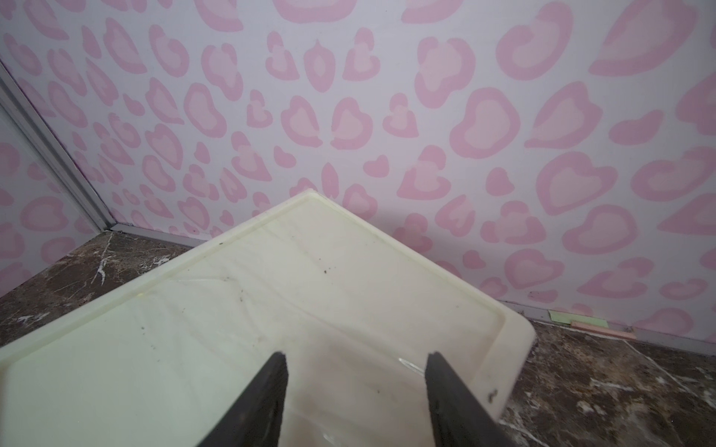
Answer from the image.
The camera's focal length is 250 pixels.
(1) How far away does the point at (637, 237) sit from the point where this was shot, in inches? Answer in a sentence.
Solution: The point at (637, 237) is at a depth of 11.9 in.
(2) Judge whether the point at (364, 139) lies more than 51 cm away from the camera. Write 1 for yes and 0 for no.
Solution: 0
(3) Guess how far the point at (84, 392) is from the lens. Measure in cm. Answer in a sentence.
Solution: The point at (84, 392) lies at roughly 11.0 cm from the camera.
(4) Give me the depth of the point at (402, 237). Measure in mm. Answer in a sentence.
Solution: The camera is separated from the point at (402, 237) by 404 mm.
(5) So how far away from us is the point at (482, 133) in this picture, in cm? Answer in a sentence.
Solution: From the viewpoint of this photo, the point at (482, 133) is 29.0 cm away.
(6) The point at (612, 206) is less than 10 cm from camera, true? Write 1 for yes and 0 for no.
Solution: 0
